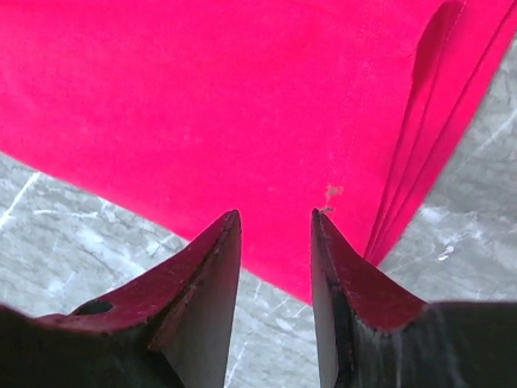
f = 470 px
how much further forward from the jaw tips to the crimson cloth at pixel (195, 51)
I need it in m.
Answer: Around 0.078 metres to go.
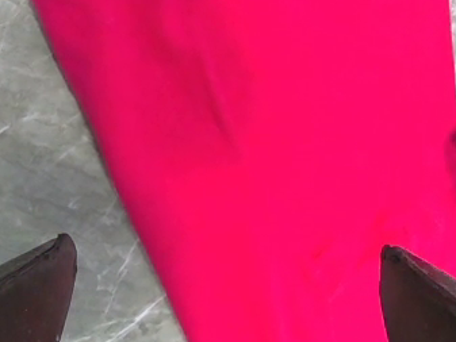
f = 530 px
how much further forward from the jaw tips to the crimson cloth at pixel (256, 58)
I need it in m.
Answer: Around 0.156 metres to go.
